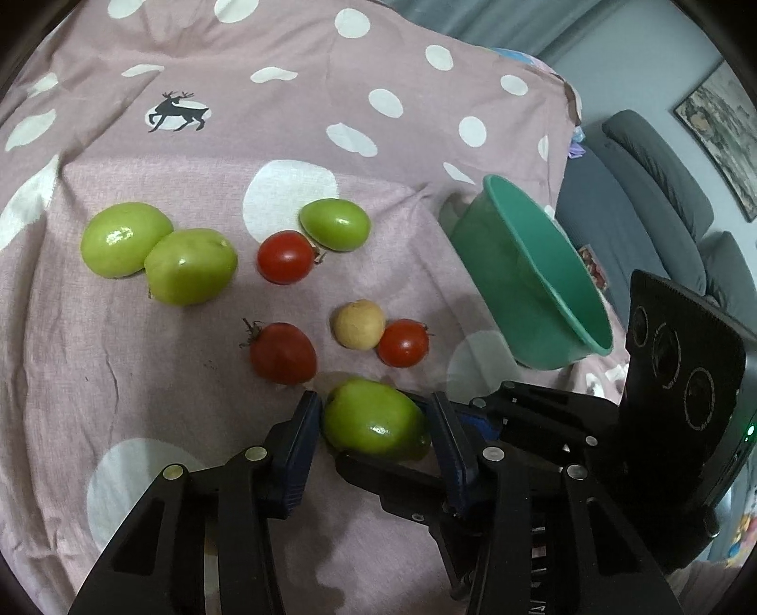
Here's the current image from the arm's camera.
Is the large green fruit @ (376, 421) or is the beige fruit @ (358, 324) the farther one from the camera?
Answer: the beige fruit
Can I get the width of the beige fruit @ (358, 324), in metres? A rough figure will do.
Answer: approximately 0.03 m
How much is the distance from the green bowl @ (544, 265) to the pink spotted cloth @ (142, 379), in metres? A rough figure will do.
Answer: approximately 0.40 m
